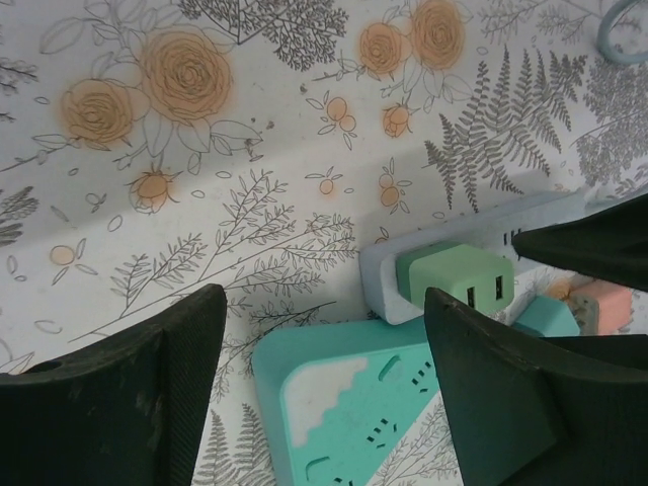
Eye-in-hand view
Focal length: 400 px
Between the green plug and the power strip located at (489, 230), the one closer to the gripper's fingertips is the green plug.
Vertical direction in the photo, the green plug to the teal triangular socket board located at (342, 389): down.
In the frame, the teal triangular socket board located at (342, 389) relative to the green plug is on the left.
